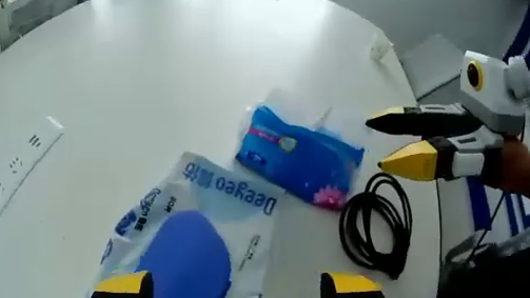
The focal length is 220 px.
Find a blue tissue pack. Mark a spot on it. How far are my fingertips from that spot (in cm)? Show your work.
Where the fingertips would meet: at (242, 255), depth ~ 12.4 cm
Blue tissue pack: at (313, 164), depth ~ 23.7 cm
Forward = object depth - fingertip depth = 23.7 - 12.4 = 11.3 cm
Right of the fingertips ~ 7.5 cm
Down from the fingertips ~ -5.6 cm
Total distance = sqrt(forward**2 + right**2 + down**2) = sqrt(11.3**2 + 7.5**2 + (-5.6)**2) = 14.7 cm
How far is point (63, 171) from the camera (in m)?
0.201
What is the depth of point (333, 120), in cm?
31.9
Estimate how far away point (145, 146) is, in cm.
23.8
